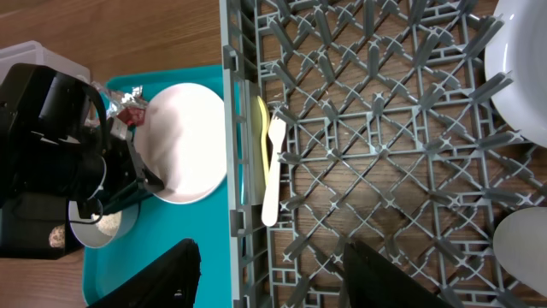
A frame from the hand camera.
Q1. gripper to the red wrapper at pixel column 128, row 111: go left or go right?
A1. left

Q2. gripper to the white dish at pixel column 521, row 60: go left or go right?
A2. right

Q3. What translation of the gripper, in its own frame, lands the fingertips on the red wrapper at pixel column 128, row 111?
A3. left 9.1 inches, down 2.1 inches, forward 14.0 inches

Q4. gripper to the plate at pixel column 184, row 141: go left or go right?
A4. left

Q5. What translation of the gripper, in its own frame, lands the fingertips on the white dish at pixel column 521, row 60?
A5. right 9.8 inches, up 1.6 inches, forward 8.6 inches

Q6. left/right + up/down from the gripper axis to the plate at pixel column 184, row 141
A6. left 5.6 inches, down 3.8 inches

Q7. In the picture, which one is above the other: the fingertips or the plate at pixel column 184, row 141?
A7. the plate at pixel column 184, row 141

